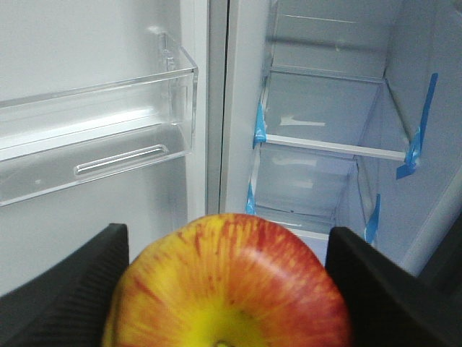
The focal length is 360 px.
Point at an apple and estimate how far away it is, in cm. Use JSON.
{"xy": [229, 280], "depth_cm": 9.0}
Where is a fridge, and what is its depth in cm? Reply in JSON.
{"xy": [154, 115], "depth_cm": 35.4}
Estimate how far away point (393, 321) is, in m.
0.077
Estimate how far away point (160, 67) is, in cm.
33.3
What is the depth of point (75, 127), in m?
0.324
